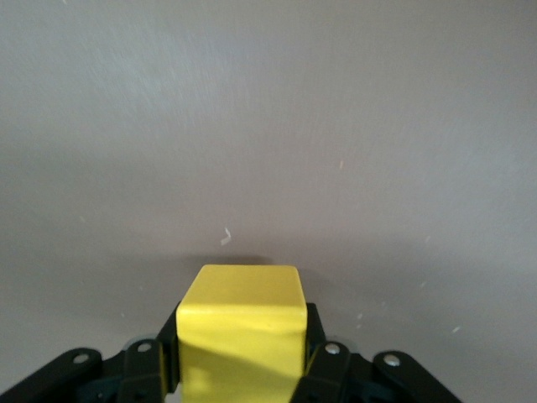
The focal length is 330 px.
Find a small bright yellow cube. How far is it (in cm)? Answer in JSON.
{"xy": [243, 314], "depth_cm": 12.4}
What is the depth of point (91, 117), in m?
0.183
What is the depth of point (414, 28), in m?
0.177
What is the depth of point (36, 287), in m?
0.193
